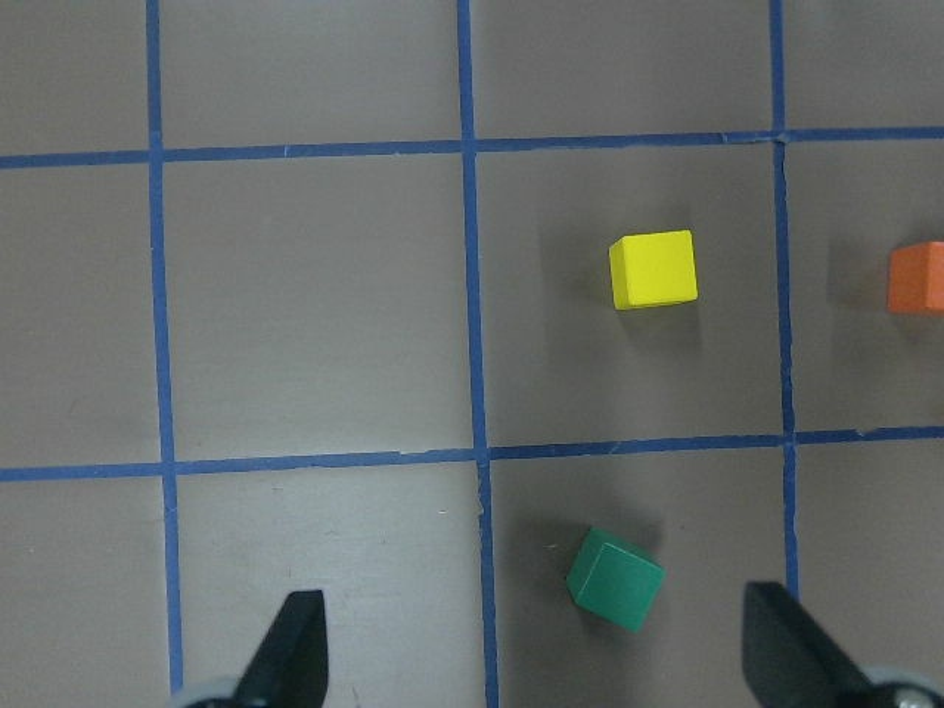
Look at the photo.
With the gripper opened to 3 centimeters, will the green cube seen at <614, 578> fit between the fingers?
no
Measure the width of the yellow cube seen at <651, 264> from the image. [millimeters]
59
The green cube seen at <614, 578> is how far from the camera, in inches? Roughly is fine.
19
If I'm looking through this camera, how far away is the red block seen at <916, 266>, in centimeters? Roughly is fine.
51
